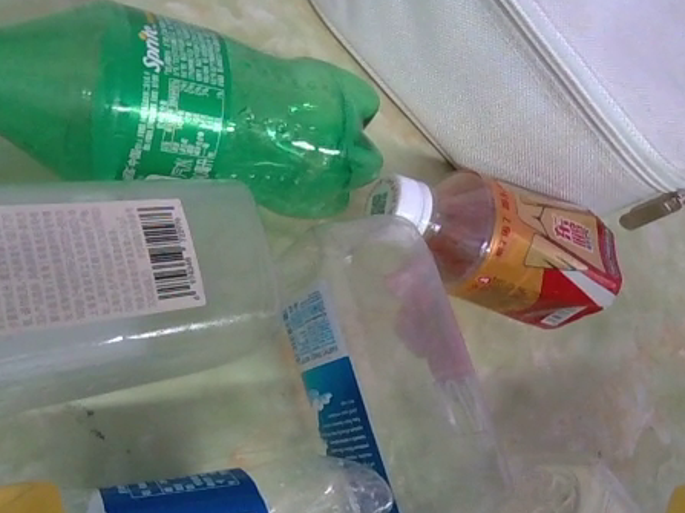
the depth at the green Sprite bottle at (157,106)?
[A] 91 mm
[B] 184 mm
[B]
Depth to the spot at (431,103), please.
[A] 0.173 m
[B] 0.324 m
[B]
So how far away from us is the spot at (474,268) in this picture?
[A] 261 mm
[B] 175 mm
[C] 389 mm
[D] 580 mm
[A]
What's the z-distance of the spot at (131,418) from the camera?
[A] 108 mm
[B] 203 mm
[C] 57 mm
[B]
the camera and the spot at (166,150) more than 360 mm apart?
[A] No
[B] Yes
[A]
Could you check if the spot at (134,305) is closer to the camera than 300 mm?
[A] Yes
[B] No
[A]
